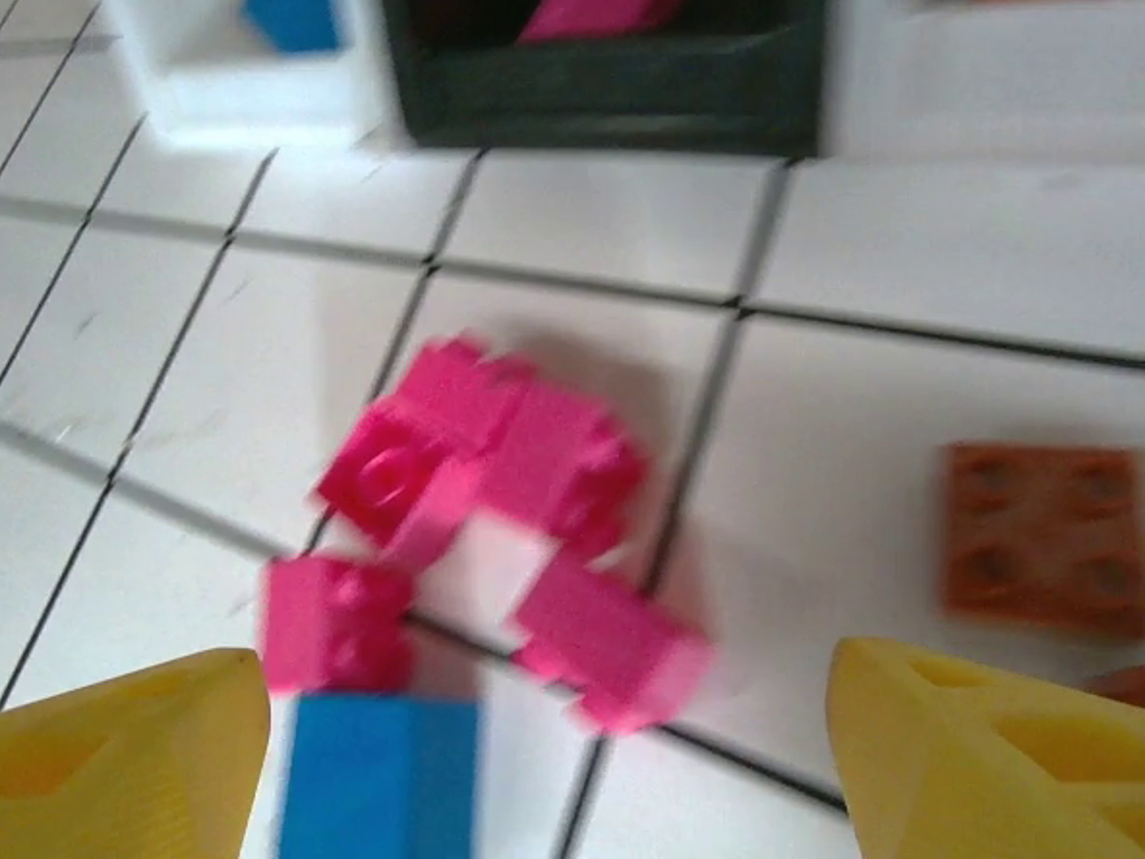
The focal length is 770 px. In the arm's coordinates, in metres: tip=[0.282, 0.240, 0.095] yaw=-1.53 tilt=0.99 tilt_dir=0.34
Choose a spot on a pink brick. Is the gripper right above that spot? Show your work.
Pink brick: at (606, 641)
Going straight down, the gripper lands at: (704, 722)
Error right in the image ~ -0.010 m
Error up in the image ~ 0.012 m
Image right, in the arm's axes = (cos(yaw), sin(yaw)) = (cos(-1.53), sin(-1.53)) = (0.041, -0.999)
Image up, in the arm's axes = (-sin(yaw), cos(yaw)) = (0.999, 0.041)
Move = error right * image right + error up * image up = -0.010 * (0.041, -0.999) + 0.012 * (0.999, 0.041) = (0.012, 0.010) m
Goal = tip + move = (0.282, 0.240) + (0.012, 0.010) = (0.294, 0.250) m
Length of the move = sqrt(0.012**2 + 0.010**2) = 0.016 m
Lined up (within 0.02 m)? 0.016 < 0.02, so yes
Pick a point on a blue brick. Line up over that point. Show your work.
Blue brick: at (381, 767)
Going straight down, the gripper lands at: (704, 722)
Error right in the image ~ -0.060 m
Error up in the image ~ -0.009 m
Image right, in the arm's axes = (cos(yaw), sin(yaw)) = (cos(-1.53), sin(-1.53)) = (0.041, -0.999)
Image up, in the arm's axes = (-sin(yaw), cos(yaw)) = (0.999, 0.041)
Move = error right * image right + error up * image up = -0.060 * (0.041, -0.999) + (-0.009) * (0.999, 0.041) = (-0.011, 0.060) m
Goal = tip + move = (0.282, 0.240) + (-0.011, 0.060) = (0.271, 0.300) m
Length of the move = sqrt((-0.011)**2 + 0.060**2) = 0.061 m
Lined up before moving (within 0.02 m)? 0.061 >= 0.02, so no
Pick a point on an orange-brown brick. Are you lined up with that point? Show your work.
Orange-brown brick: at (1043, 540)
Going straight down, the gripper lands at: (704, 722)
Error right in the image ~ 0.067 m
Error up in the image ~ 0.024 m
Image right, in the arm's axes = (cos(yaw), sin(yaw)) = (cos(-1.53), sin(-1.53)) = (0.041, -0.999)
Image up, in the arm's axes = (-sin(yaw), cos(yaw)) = (0.999, 0.041)
Move = error right * image right + error up * image up = 0.067 * (0.041, -0.999) + 0.024 * (0.999, 0.041) = (0.027, -0.066) m
Goal = tip + move = (0.282, 0.240) + (0.027, -0.066) = (0.309, 0.174) m
Length of the move = sqrt(0.027**2 + (-0.066)**2) = 0.071 m
Lined up (within 0.02 m)? 0.071 >= 0.02, so no
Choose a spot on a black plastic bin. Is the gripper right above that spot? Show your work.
Black plastic bin: at (726, 80)
Going straight down, the gripper lands at: (704, 722)
Error right in the image ~ 0.031 m
Error up in the image ~ 0.128 m
Image right, in the arm's axes = (cos(yaw), sin(yaw)) = (cos(-1.53), sin(-1.53)) = (0.041, -0.999)
Image up, in the arm's axes = (-sin(yaw), cos(yaw)) = (0.999, 0.041)
Move = error right * image right + error up * image up = 0.031 * (0.041, -0.999) + 0.128 * (0.999, 0.041) = (0.129, -0.026) m
Goal = tip + move = (0.282, 0.240) + (0.129, -0.026) = (0.411, 0.214) m
Length of the move = sqrt(0.129**2 + (-0.026)**2) = 0.132 m
Lined up (within 0.02 m)? 0.132 >= 0.02, so no
